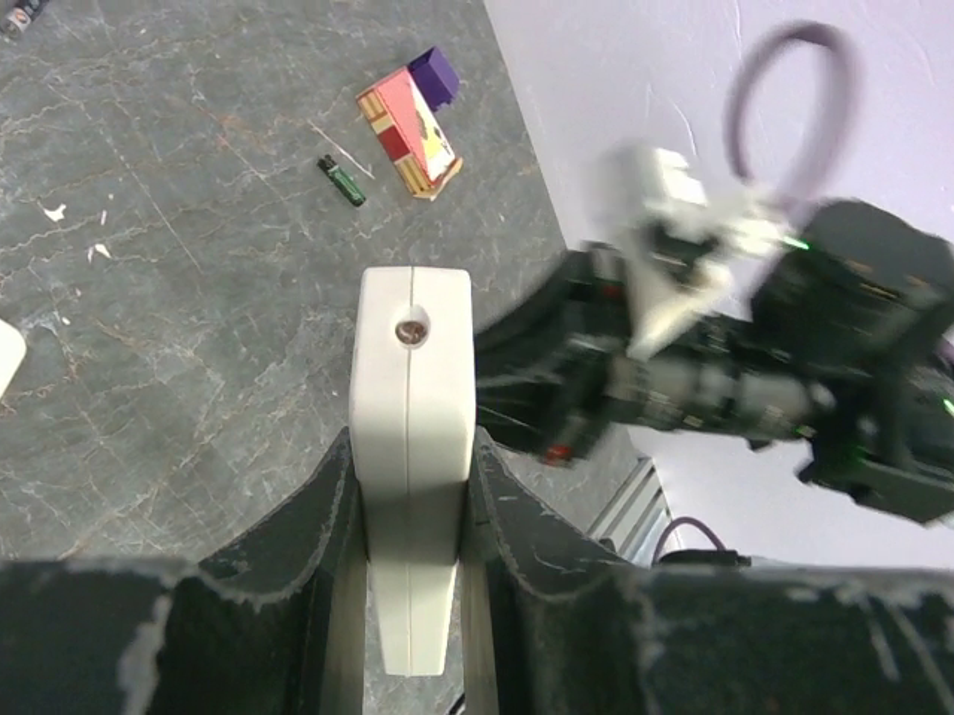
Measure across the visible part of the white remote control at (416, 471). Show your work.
Physical span ≈ 1.8 cm
Endpoints: (355, 471), (468, 471)
Span in the image = 468 - 355 = 113 px
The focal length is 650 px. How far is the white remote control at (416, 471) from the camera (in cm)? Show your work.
Distance from the camera = focal length × physical span / span in the image = 650 × 1.8 / 113 = 10.4 cm
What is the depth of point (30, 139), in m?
0.295
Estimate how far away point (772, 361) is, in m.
0.286
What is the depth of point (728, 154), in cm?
70.6
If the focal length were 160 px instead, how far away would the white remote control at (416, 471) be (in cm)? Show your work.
Distance from the camera = focal length × physical span / span in the image = 160 × 1.8 / 113 = 2.5 cm
